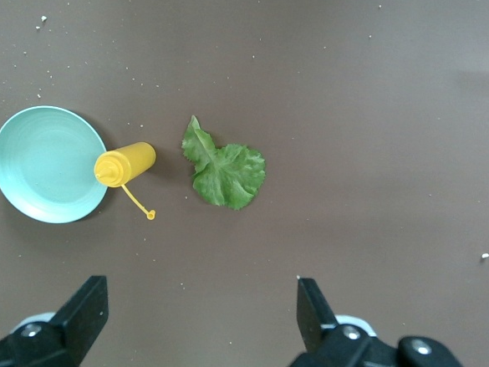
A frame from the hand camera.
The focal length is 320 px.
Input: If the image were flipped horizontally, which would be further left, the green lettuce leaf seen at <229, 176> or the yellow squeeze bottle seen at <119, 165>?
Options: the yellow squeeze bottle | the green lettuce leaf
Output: the green lettuce leaf
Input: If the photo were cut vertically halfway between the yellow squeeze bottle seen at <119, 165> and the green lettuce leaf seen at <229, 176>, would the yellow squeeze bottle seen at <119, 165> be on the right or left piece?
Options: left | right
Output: left
